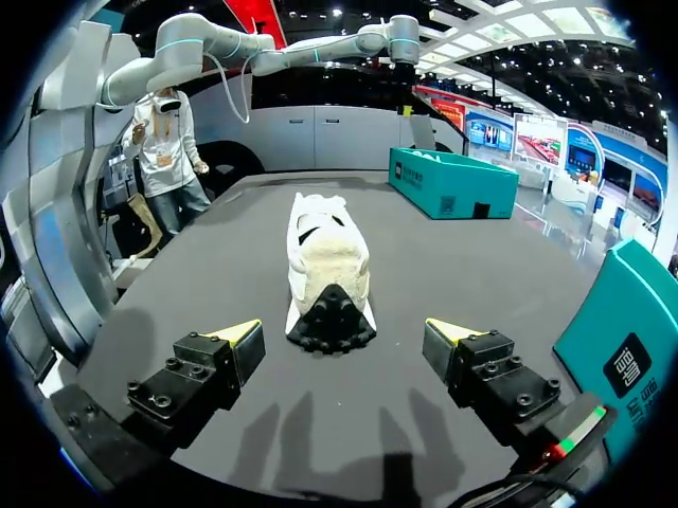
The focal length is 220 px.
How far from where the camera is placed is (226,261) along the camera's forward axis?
342mm

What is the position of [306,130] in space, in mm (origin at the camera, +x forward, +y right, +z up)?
(2348, -430, 1308)

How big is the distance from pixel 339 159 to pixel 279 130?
80.6 cm

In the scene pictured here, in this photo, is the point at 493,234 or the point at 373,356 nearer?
the point at 373,356

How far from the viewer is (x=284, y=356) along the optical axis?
197 millimetres

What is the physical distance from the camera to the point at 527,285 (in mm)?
279

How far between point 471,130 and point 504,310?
6069 millimetres

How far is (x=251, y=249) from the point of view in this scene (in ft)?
1.249

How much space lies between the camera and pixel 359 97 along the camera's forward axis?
226.3 cm

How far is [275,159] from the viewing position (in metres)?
2.445

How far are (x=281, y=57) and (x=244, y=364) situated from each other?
2.725ft

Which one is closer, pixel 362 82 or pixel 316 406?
pixel 316 406

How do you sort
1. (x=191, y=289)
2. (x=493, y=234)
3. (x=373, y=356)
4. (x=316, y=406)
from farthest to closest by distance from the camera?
(x=493, y=234) → (x=191, y=289) → (x=373, y=356) → (x=316, y=406)

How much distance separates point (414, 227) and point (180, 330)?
1.519 feet

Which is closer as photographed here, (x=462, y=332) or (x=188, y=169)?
(x=462, y=332)

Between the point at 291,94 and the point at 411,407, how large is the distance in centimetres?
280.0

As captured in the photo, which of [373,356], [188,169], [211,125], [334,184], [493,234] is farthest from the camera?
[211,125]

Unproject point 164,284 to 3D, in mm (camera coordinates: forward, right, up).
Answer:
(274, -290, -66)

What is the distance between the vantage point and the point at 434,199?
1.616ft

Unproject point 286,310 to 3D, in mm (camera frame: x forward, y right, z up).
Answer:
(254, -68, -80)

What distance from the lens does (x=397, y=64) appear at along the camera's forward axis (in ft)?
1.748

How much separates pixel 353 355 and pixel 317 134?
2.604 m

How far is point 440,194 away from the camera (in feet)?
1.572
